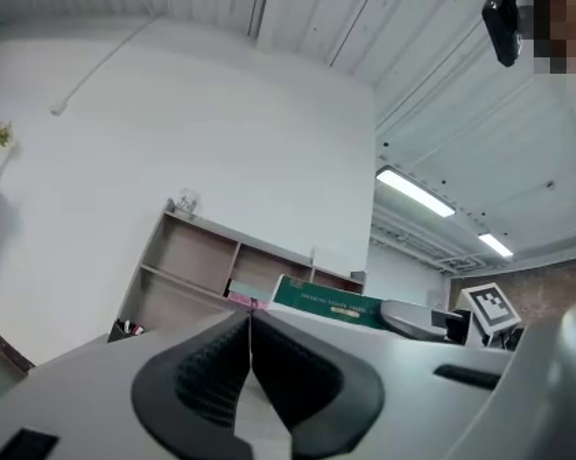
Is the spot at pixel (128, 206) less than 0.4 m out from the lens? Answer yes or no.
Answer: no
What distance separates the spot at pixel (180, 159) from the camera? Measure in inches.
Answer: Its depth is about 34.1 in.
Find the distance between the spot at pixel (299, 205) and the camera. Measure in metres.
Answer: Approximately 1.031 m.
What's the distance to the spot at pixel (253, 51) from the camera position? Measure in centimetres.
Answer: Close to 122.7 cm.
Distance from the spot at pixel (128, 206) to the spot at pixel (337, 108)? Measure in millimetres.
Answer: I get 1441 mm.
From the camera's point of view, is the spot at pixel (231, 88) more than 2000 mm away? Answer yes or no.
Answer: no
